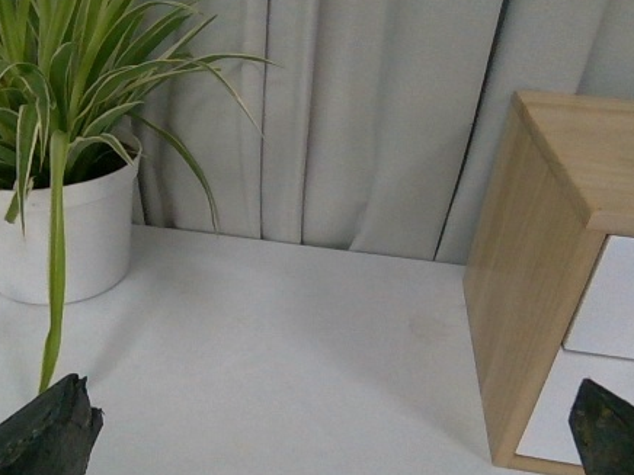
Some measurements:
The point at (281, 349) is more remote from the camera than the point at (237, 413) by 0.073 metres.
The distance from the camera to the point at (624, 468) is 0.085 metres.
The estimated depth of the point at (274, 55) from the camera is 0.569 metres.
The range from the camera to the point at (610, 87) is 0.569 metres.
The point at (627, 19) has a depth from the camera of 0.541 metres.
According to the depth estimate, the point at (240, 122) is 0.610 metres from the camera.
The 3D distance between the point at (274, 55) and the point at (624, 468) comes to 0.533 metres.
